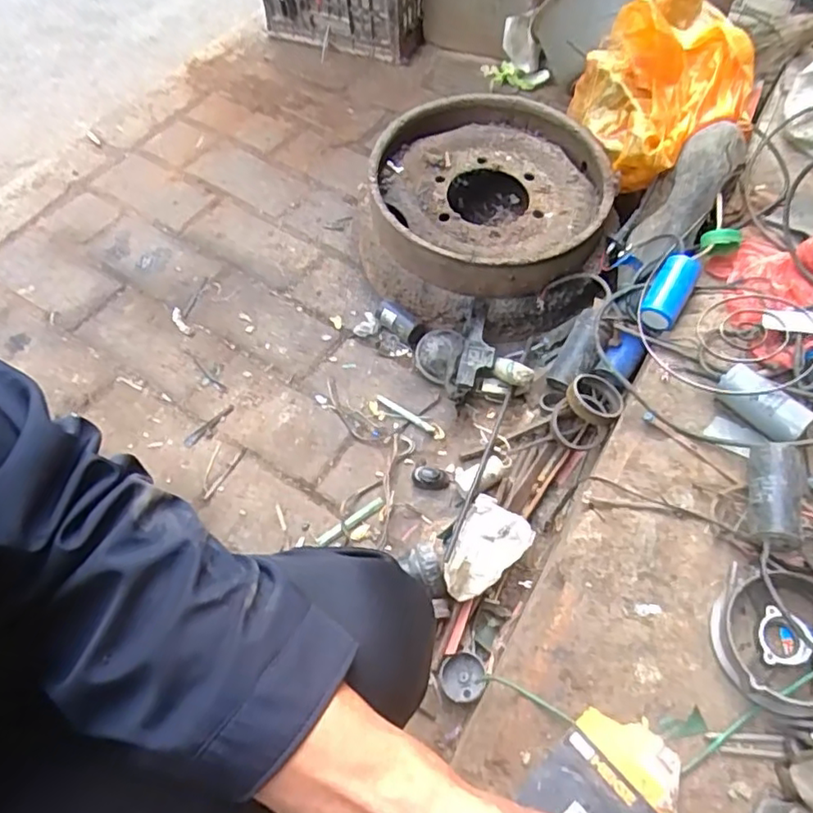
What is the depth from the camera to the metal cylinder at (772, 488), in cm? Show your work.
Opposite edges: (776, 443), (776, 547)
Physical size across the view ≈ 11.1 cm
Apparent size = 547 − 443 = 104 px
Focal length ≈ 600 px
Distance = focal length × physical size / apparent size = 600 × 11.1 / 104 = 64.0 cm
